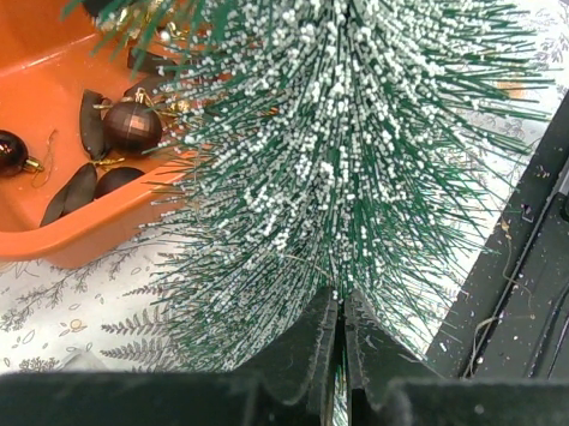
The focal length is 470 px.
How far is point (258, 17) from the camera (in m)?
0.120
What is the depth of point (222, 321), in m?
0.172
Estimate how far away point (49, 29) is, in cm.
44.1
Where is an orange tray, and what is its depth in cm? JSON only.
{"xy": [29, 65], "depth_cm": 44.4}
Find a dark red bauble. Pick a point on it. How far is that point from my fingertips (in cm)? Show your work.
Where the fingertips would meet: pixel (339, 298), depth ≈ 14.9 cm
Dark red bauble: pixel (131, 124), depth ≈ 39.3 cm
Ahead = object depth - fingertip depth = 39.3 - 14.9 = 24.4 cm
Right of the fingertips ≈ -17.9 cm
Down from the fingertips ≈ -11.5 cm
Straight-line distance = √(ahead² + right² + down²) = √(24.4² + (-17.9)² + (-11.5)²) = 32.4 cm
